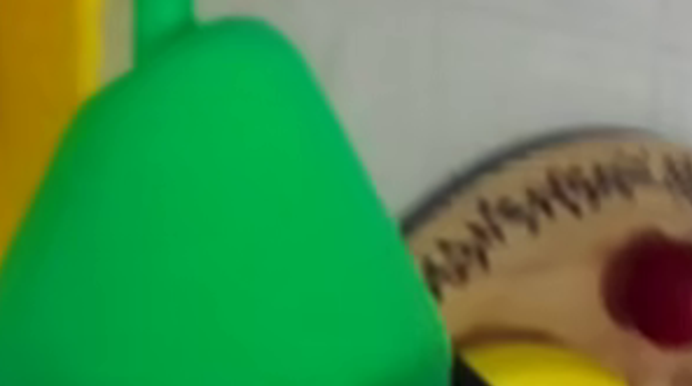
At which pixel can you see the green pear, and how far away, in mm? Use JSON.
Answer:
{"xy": [197, 354], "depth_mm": 98}

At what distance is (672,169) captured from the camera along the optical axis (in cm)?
41.6

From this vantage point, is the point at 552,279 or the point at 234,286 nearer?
the point at 234,286

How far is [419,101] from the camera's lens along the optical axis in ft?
1.281

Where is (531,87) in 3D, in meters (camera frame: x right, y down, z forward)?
(0.086, -0.048, 0.407)

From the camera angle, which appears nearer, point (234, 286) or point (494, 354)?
point (234, 286)

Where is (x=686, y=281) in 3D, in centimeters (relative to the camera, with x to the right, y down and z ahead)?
(15.5, 3.9, 38.9)

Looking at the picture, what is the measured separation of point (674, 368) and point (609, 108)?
0.453ft

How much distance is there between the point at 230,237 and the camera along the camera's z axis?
0.338 ft

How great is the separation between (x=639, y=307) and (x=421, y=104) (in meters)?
0.138

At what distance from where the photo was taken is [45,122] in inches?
10.32

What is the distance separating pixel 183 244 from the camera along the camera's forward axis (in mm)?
102

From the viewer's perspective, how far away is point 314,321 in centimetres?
10.3

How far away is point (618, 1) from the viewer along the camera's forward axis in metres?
0.420

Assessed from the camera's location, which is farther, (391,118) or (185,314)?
(391,118)

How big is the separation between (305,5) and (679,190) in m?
0.200

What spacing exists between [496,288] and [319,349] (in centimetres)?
30.4

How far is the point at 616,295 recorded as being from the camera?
41.9 centimetres
